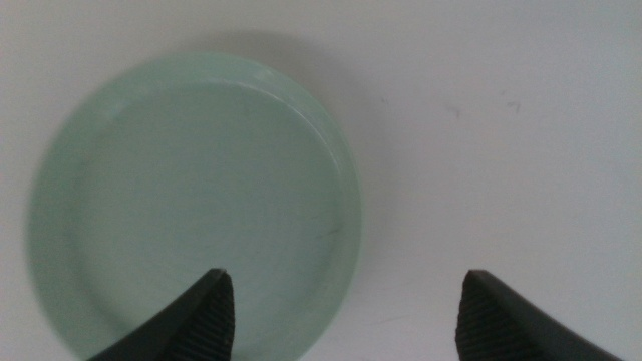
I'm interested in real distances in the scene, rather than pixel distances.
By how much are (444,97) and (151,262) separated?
0.185 meters

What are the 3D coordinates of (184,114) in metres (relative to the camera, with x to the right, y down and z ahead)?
(-0.078, -0.037, 0.259)

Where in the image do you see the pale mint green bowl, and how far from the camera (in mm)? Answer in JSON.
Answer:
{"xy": [191, 201], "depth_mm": 255}

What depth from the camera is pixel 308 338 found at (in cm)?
24.1

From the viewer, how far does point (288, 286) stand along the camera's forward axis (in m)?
0.244

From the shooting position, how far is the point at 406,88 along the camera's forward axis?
0.819 ft

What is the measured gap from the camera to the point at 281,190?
25.0 cm

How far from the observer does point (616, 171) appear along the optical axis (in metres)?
0.234

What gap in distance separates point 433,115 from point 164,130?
15.2 centimetres

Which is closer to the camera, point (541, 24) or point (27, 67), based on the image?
point (541, 24)

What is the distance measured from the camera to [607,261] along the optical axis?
0.230 m

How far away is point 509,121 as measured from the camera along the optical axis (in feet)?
0.796

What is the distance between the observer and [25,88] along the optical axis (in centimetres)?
27.2

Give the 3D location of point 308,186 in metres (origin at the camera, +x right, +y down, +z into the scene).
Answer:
(-0.007, 0.003, 0.249)

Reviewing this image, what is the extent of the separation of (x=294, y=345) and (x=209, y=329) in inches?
6.00

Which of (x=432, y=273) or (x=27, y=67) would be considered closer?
(x=432, y=273)

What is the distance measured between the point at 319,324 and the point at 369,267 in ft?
0.132
